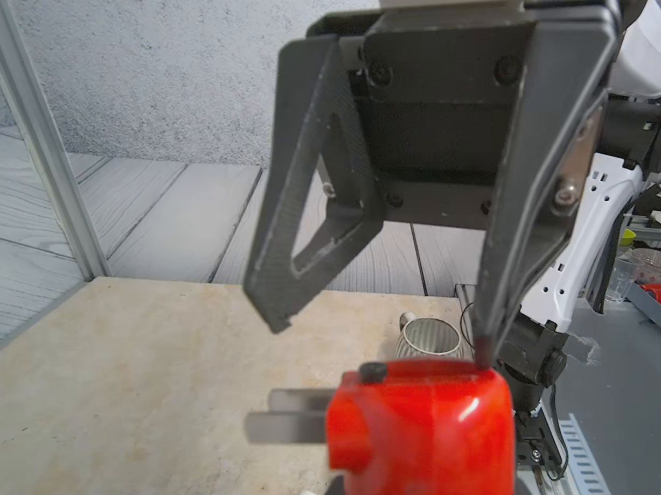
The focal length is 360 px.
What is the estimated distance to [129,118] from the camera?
70.8cm

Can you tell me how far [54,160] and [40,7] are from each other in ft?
0.660

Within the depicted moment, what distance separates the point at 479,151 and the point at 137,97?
69.1cm

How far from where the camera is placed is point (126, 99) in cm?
69.7

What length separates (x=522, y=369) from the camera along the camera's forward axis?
38.9 cm

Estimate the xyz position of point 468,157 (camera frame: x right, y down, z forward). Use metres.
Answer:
(0.051, -0.031, 0.127)

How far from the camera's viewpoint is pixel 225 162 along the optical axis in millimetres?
714

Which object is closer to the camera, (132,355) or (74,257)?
(132,355)

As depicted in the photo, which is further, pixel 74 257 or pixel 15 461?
pixel 74 257

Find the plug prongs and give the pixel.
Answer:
(290, 415)

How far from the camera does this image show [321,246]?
0.120 meters

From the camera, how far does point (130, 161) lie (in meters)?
0.736

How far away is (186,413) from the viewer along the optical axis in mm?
493

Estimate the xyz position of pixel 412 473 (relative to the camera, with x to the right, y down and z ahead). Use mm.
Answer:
(15, 38, 60)

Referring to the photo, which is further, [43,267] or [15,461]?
[43,267]

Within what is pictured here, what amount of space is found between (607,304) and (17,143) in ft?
3.521

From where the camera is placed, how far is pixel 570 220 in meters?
0.105

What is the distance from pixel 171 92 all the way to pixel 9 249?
1.068 feet
